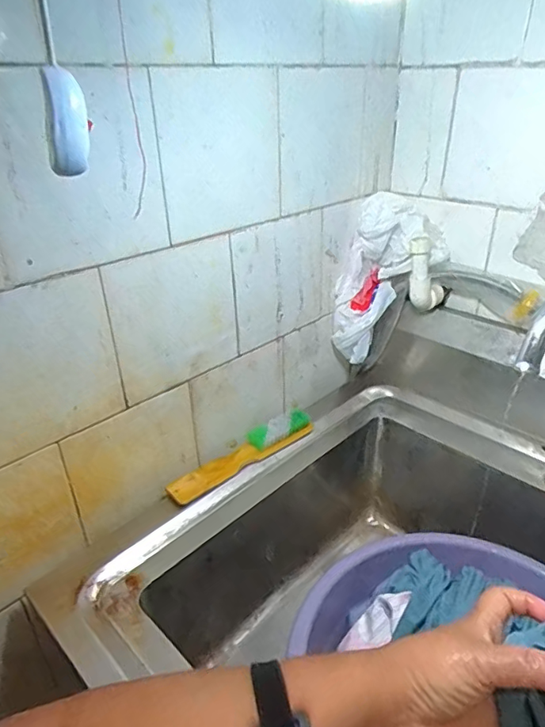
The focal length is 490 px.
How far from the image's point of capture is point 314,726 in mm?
296

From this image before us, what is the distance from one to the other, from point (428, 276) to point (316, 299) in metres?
0.151

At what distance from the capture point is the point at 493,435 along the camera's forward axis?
2.187 feet

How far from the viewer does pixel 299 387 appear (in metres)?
0.709

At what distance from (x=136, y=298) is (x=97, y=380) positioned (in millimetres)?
87

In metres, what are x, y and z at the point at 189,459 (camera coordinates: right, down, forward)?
(-0.098, 0.114, 0.587)

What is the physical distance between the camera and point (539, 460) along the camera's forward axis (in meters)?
0.624

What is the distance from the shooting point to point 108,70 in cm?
38.5

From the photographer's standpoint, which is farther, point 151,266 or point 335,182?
point 335,182

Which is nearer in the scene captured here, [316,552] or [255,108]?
[255,108]

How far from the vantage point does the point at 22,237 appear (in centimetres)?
38.5

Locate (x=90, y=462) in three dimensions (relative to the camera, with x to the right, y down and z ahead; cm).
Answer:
(-18.2, 9.9, 49.6)

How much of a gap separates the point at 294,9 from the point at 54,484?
0.534 metres

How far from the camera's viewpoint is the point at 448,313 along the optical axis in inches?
27.58

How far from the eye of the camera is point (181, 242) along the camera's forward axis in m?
0.485

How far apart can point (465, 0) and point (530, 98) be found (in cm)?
13.6

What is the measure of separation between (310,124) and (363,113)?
0.101 metres

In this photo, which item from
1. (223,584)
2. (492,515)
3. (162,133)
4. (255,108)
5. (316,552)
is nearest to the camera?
(162,133)

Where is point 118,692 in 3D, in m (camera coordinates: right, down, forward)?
(-0.099, 0.211, 0.316)

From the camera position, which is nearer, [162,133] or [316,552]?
[162,133]

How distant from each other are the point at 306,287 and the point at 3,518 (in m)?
0.422

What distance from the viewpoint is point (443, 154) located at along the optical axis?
2.100 feet

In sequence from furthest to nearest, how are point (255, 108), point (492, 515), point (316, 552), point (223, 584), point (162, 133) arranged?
1. point (316, 552)
2. point (492, 515)
3. point (223, 584)
4. point (255, 108)
5. point (162, 133)
